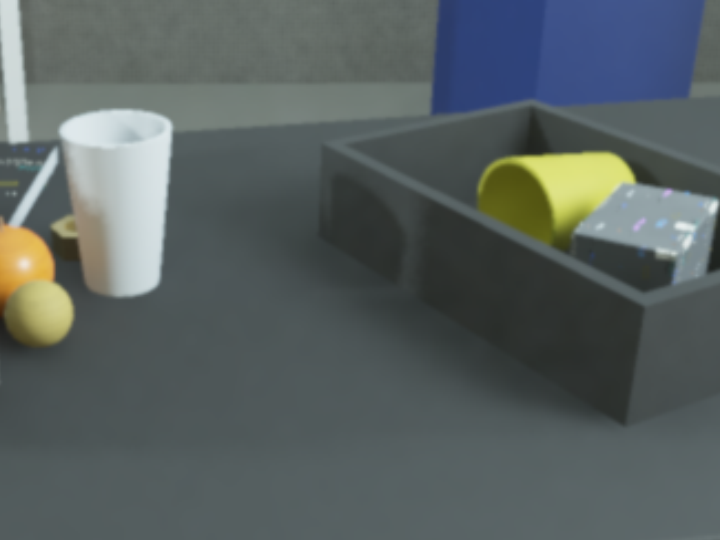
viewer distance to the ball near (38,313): 710 mm
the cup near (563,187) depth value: 837 mm
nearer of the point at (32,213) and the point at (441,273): The point at (441,273)
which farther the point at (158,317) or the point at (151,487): The point at (158,317)
